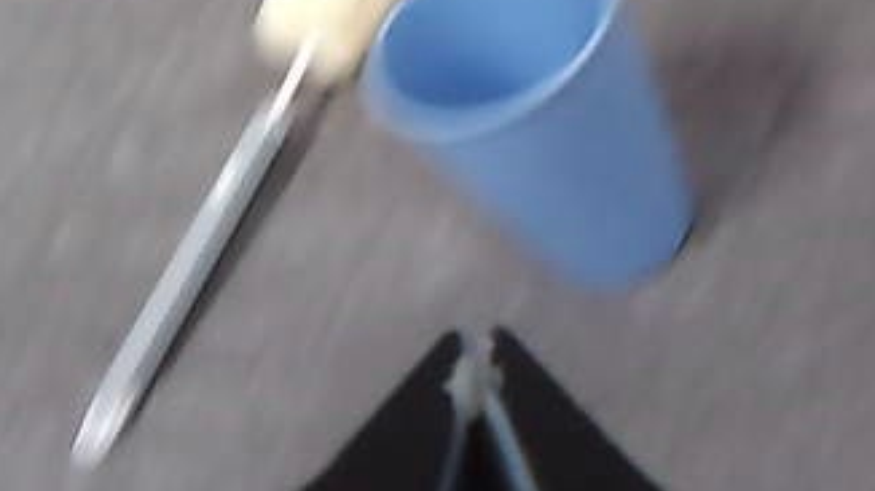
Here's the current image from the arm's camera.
Operator: Which is horizontally closer to the image's left edge, the brush at [250, 162] or the cup at [538, 105]?
Robot: the brush
Operator: If the cup at [538, 105] were stacked directly on top of the brush at [250, 162], which way would the cup at [538, 105] have to shift sideways in the image: left or right?
Robot: left
Operator: Sorting items by how far they are from the camera, closest first, does the cup at [538, 105] come after the brush at [250, 162]?
Robot: no
